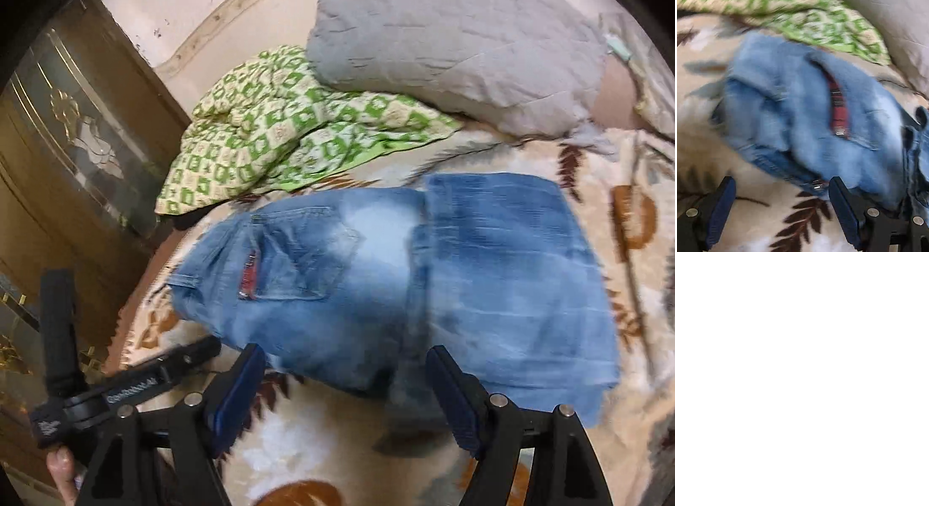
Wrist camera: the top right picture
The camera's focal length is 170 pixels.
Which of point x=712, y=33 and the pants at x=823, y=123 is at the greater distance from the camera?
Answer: Point x=712, y=33, I'd say.
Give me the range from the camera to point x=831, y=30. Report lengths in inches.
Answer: 13.5 in or so.
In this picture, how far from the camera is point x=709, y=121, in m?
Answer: It's about 0.170 m away.
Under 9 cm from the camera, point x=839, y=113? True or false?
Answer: False.
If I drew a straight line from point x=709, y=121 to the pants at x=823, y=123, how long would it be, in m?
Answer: Roughly 0.125 m.
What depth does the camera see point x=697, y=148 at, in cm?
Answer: Around 15.0 cm.
